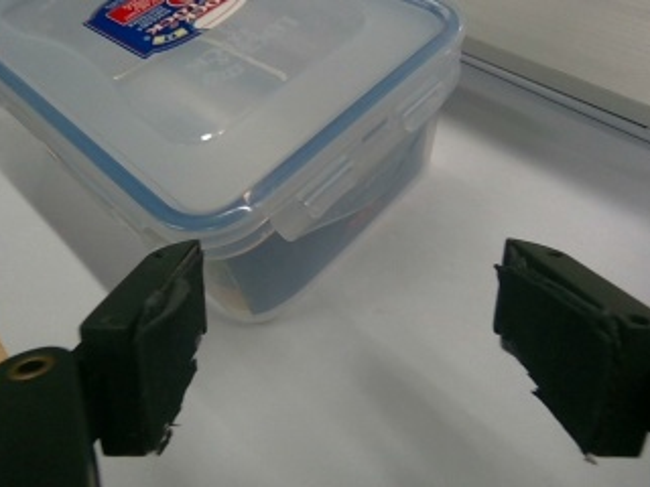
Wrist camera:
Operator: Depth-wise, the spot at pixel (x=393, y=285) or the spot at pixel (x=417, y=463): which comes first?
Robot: the spot at pixel (x=417, y=463)
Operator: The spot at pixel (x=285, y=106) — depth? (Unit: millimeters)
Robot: approx. 128 mm
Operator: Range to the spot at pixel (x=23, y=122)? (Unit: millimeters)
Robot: approx. 146 mm
